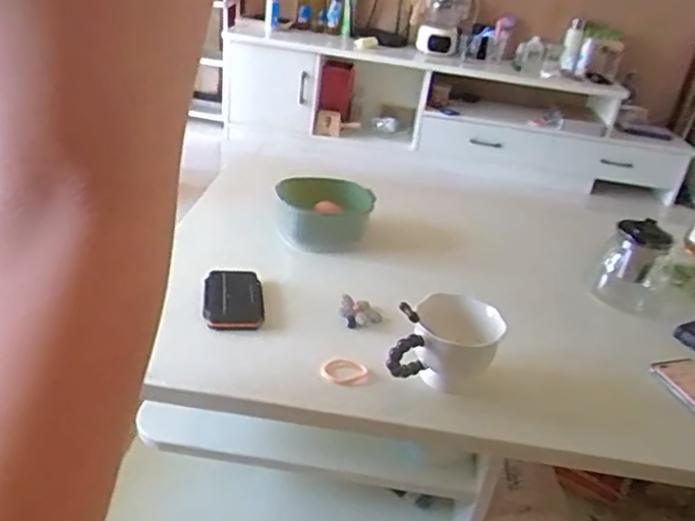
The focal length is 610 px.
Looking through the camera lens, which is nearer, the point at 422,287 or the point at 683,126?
the point at 422,287

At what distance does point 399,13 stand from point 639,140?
1126mm

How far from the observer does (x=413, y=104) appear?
247.9 centimetres

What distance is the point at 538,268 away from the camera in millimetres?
1012

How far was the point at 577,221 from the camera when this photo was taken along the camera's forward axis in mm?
1229

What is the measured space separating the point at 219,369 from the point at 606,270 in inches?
25.84

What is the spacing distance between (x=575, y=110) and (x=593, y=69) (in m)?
0.17

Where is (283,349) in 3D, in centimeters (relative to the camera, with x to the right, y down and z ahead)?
(-7.8, 10.9, 74.8)

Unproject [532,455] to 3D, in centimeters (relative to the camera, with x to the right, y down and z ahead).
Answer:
(20.4, 21.5, 67.5)

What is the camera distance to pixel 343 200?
105.1 centimetres

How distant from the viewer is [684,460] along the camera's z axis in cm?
65.7

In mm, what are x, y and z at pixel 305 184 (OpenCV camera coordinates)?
(-74, -134, 1081)

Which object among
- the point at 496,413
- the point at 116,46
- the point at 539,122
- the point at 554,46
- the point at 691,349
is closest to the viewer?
the point at 116,46

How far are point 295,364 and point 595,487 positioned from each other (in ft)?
1.78

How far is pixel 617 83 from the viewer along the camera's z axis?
2352 mm

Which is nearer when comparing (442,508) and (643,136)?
(442,508)

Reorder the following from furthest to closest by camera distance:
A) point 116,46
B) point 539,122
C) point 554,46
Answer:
point 539,122, point 554,46, point 116,46

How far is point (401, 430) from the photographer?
2.237 feet

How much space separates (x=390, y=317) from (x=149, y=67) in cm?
66.9

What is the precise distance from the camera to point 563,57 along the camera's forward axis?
220.3cm

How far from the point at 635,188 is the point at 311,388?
217.3 centimetres

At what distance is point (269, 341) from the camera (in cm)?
76.4

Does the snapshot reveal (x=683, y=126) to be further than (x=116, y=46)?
Yes
